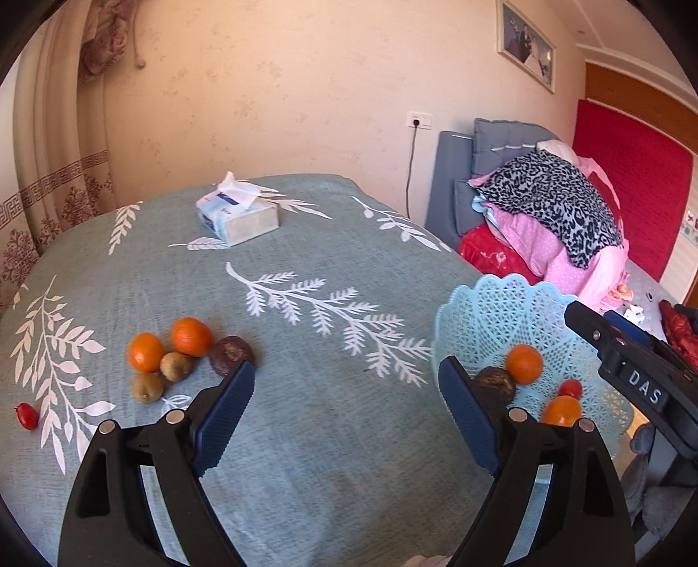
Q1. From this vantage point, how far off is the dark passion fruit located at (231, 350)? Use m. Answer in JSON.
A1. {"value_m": 0.203}

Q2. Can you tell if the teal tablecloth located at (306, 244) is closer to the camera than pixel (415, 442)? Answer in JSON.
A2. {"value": false}

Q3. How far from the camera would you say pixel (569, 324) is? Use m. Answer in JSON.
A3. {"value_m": 0.132}

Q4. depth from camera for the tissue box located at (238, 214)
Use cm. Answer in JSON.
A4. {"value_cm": 34.6}

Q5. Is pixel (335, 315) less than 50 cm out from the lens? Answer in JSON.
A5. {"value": true}

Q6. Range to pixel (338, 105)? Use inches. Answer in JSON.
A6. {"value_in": 40.6}

